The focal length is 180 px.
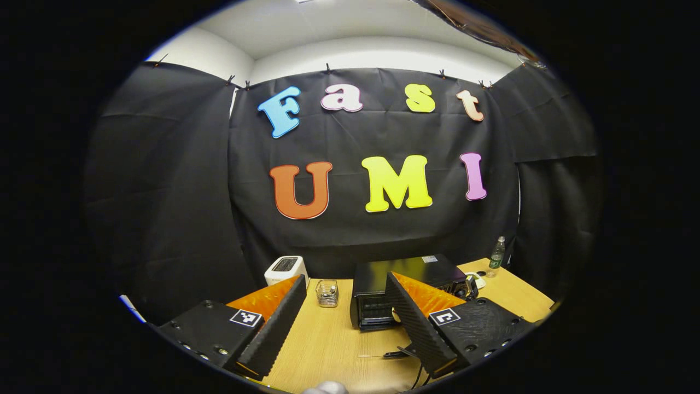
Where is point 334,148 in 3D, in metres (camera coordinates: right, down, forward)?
(-0.066, -0.282, 0.790)

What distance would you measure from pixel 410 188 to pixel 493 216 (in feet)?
1.906

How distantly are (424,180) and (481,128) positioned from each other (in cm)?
56.4

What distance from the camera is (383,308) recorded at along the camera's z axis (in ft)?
1.481

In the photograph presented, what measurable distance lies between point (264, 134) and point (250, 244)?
0.667m

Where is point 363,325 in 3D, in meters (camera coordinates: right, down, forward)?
(0.046, 0.421, 0.389)

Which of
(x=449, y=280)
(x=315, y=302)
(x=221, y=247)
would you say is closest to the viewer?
(x=449, y=280)

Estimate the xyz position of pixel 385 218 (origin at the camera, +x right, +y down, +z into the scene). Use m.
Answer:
(0.170, 0.094, 0.783)

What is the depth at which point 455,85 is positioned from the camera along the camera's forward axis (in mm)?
719

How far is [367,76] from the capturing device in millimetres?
768

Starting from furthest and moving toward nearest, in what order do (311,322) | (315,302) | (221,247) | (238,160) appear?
(238,160)
(221,247)
(315,302)
(311,322)

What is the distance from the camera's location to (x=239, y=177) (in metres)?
0.757

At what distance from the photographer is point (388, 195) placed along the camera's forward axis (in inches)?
31.01

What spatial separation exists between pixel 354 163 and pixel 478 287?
82.8cm

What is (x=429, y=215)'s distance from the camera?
77.6 centimetres

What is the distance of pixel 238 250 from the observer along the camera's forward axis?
74.2 centimetres

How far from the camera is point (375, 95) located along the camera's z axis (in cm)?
77.4

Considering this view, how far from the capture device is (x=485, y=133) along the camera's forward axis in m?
0.712

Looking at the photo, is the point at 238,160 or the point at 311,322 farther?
the point at 238,160

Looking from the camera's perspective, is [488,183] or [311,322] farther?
[488,183]

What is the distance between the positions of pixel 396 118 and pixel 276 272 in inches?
37.00

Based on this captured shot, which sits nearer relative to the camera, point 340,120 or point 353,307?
point 353,307

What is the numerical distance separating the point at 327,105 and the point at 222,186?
706mm
